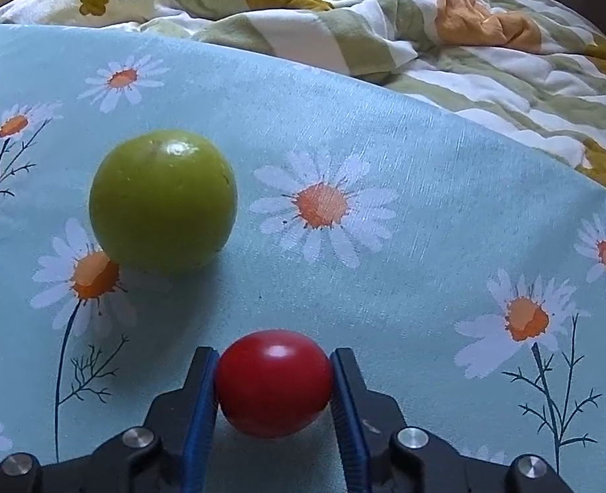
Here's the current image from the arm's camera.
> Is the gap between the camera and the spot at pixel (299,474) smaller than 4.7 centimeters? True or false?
false
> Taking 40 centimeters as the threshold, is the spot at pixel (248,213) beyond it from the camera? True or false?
false
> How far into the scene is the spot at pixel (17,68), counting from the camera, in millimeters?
about 228 millimeters
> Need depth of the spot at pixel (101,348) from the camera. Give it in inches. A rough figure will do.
about 5 inches
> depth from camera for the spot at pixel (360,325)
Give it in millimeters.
about 144 millimeters
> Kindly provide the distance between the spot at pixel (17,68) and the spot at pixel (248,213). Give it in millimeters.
about 233 millimeters
